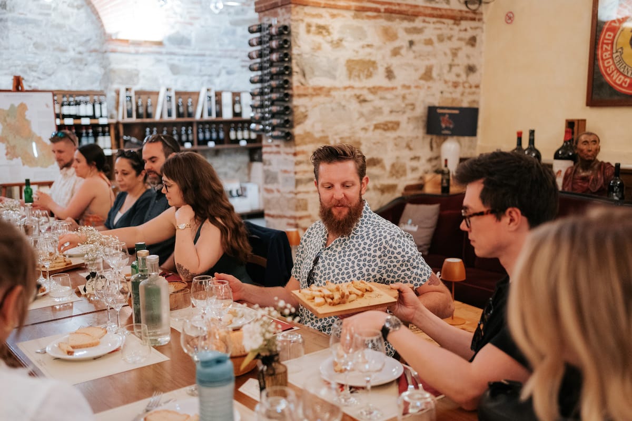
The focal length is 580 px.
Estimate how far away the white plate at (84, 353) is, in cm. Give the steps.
Edges: (45, 349), (122, 344)
Actual span ≈ 25.1 cm
Apparent span = sqrt((122 - 45)^2 + (349 - 344)^2) = 77 px
Distance = focal length * actual span / apparent span = 580 * 25.1 / 77 = 189.1 cm
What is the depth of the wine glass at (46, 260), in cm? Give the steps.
Edges: (46, 236), (48, 285)
Actual span ≈ 25.3 cm
Apparent span = sqrt((48 - 46)^2 + (285 - 236)^2) = 49 px
Distance = focal length * actual span / apparent span = 580 * 25.3 / 49 = 299.5 cm
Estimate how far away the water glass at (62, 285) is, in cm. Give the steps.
Edges: (60, 273), (60, 301)
Actual span ≈ 12.6 cm
Apparent span = 301 - 273 = 28 px
Distance = focal length * actual span / apparent span = 580 * 12.6 / 28 = 261.0 cm
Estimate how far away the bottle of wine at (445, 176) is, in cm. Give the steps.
Edges: (445, 158), (445, 194)
Actual span ≈ 35.7 cm
Apparent span = 194 - 158 = 36 px
Distance = focal length * actual span / apparent span = 580 * 35.7 / 36 = 575.2 cm
